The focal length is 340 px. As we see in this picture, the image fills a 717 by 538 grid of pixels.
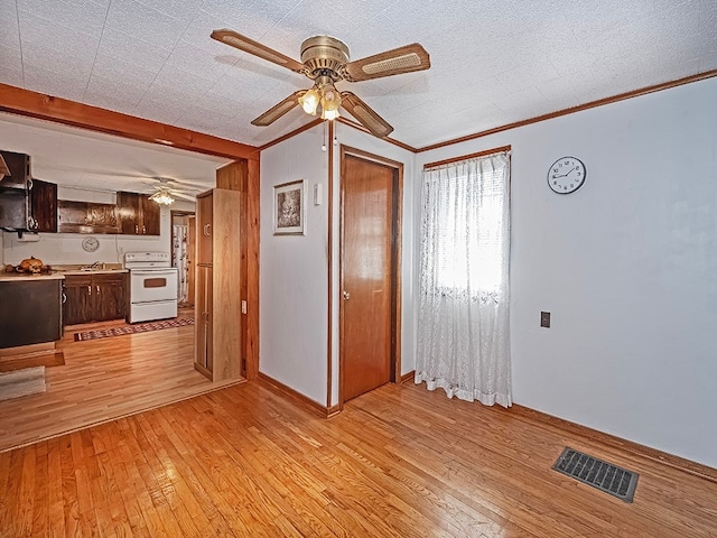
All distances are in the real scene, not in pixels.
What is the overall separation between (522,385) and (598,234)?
1293 millimetres

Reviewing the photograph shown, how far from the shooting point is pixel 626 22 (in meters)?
1.56

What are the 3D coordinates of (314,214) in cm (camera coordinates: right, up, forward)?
(-36, 45, 281)

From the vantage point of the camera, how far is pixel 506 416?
275 cm

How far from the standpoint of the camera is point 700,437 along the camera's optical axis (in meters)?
2.04

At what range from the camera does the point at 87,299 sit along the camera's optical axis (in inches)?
224

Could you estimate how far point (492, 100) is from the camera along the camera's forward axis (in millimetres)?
2369

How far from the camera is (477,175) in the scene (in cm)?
296

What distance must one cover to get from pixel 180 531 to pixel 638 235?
3109mm

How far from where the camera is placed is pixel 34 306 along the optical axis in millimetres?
3832

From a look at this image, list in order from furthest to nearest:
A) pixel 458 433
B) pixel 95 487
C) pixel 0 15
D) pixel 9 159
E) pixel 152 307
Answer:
pixel 152 307 > pixel 9 159 > pixel 458 433 > pixel 95 487 > pixel 0 15

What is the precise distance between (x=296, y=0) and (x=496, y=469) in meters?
2.67

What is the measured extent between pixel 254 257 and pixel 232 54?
6.51 ft

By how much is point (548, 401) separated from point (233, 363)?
2.89 meters

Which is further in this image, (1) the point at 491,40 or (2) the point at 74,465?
(2) the point at 74,465

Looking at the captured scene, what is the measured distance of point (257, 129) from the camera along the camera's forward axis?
2.95m

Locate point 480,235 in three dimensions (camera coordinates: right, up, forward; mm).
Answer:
(1049, 285, 2945)

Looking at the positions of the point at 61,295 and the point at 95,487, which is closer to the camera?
the point at 95,487

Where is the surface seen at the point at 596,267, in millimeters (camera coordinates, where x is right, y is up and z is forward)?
(1683, 12, 2412)

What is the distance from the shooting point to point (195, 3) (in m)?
1.47

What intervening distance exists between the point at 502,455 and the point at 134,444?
2.45 metres

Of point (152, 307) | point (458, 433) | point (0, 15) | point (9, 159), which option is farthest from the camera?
point (152, 307)
